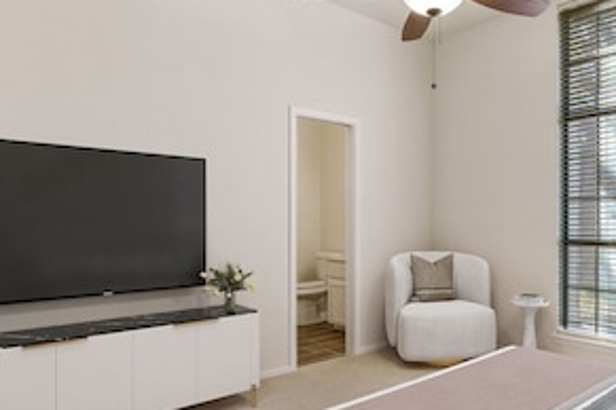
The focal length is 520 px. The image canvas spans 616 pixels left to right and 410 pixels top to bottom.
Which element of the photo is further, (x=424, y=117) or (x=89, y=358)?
(x=424, y=117)

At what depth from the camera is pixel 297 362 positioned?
4587 millimetres

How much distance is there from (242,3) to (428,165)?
94.6 inches

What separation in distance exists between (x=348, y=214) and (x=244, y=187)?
44.9 inches

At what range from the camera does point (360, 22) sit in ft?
15.9

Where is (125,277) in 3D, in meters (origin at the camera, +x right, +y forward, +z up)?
(-1.11, 3.50, -0.47)

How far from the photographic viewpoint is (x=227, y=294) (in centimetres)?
371

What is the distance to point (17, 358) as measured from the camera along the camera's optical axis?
9.19ft

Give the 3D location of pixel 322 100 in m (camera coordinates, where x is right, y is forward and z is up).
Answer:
(0.18, 4.58, 0.91)

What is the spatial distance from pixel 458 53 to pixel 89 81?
3308 millimetres

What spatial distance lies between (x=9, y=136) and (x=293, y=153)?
1905 millimetres

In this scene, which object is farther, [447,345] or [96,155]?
[447,345]

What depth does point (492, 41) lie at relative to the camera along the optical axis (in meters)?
4.70

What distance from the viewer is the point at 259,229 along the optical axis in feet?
13.7

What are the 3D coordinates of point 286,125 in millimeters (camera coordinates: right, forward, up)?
(-124, 4342, 641)

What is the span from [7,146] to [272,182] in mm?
1748

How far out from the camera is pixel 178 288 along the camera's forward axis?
3758 mm

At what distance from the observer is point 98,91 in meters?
3.52

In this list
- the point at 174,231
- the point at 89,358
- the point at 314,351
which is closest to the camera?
the point at 89,358

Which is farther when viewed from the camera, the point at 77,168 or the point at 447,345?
the point at 447,345

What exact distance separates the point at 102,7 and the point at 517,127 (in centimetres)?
335

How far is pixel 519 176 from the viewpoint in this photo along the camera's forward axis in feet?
14.6

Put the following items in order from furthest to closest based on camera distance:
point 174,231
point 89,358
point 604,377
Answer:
point 174,231
point 89,358
point 604,377
